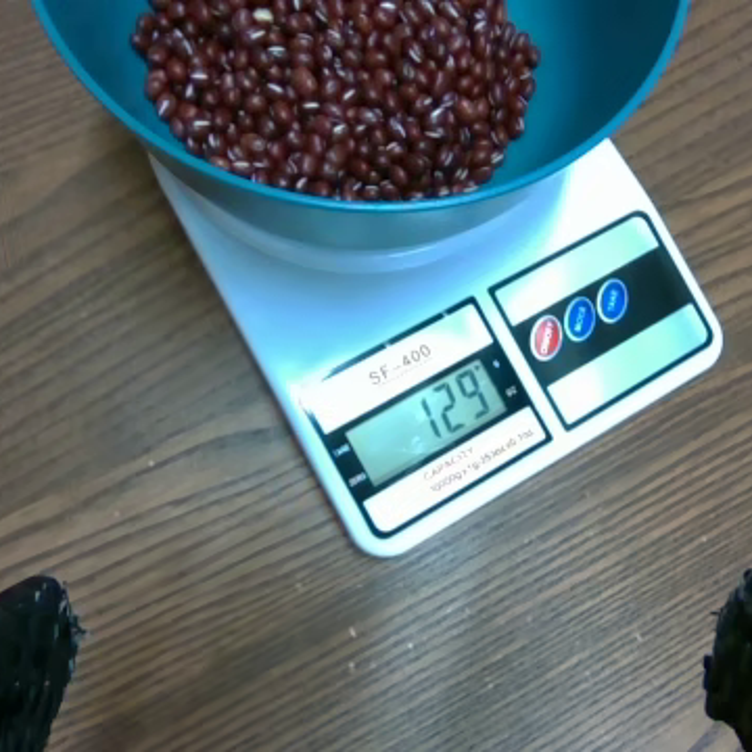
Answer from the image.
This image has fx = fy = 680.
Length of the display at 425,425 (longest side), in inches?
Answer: 2.0 inches or so.
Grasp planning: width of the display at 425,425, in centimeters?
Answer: 2.1 centimeters wide.
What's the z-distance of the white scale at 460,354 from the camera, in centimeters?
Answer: Approximately 22.7 centimeters.
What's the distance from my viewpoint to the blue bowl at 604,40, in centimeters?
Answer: About 20.3 centimeters from the camera.
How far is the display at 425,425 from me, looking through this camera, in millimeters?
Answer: Close to 223 millimeters.
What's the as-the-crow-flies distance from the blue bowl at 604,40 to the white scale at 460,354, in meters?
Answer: Approximately 0.105 meters.
